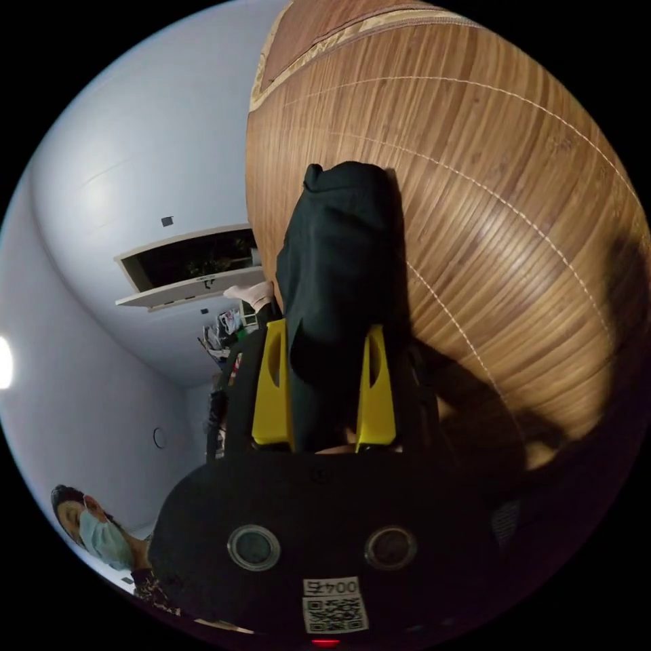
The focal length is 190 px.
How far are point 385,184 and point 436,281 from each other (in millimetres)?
96

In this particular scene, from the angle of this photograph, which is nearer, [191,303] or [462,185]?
[462,185]

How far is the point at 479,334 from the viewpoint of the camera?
10.8cm

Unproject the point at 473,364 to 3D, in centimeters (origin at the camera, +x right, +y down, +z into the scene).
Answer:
(11.0, 2.5, 11.6)

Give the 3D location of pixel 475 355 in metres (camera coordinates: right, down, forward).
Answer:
(0.109, 0.018, 0.114)

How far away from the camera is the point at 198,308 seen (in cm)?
302.4

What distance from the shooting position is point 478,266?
0.096 metres

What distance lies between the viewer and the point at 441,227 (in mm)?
112

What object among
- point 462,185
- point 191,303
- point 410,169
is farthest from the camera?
point 191,303

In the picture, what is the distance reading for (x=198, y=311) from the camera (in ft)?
10.125

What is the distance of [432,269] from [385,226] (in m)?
0.052

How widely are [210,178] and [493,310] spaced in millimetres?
2491

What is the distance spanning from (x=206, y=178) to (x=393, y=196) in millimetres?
2381

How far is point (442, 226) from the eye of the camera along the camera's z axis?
111 millimetres

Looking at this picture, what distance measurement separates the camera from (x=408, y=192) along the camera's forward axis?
0.410ft

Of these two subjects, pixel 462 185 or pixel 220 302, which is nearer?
pixel 462 185

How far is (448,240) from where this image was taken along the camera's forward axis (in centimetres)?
11.1

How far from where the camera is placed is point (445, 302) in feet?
0.424

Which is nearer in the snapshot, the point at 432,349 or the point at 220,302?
the point at 432,349

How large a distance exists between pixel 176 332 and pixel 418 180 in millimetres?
4522

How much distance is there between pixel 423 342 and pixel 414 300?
0.039 meters

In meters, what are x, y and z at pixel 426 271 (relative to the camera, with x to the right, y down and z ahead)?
(0.081, -0.048, 0.138)

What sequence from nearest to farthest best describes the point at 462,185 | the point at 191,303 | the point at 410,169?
the point at 462,185
the point at 410,169
the point at 191,303
